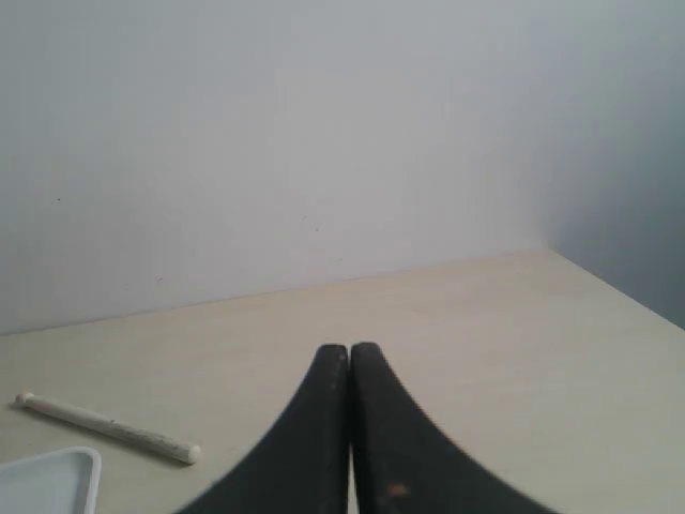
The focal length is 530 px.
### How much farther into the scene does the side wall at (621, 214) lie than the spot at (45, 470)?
31.5 centimeters

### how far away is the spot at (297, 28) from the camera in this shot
57.7 centimeters

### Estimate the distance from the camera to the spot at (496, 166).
67.9 centimeters

